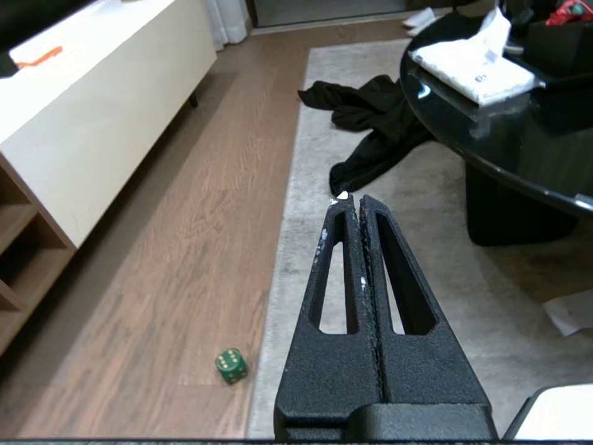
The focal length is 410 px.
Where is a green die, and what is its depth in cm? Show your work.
Position in the image: (230, 364)
Endpoints: (223, 351), (240, 380)
Apparent span = sqrt((240 - 223)^2 + (380 - 351)^2) = 34 px
Physical span: about 6.4 cm
Depth = focal length * physical span / apparent span = 410 * 6.4 / 34 = 77.2 cm
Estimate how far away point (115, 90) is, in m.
1.108
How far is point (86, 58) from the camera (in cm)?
100.9
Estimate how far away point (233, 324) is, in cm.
88.7
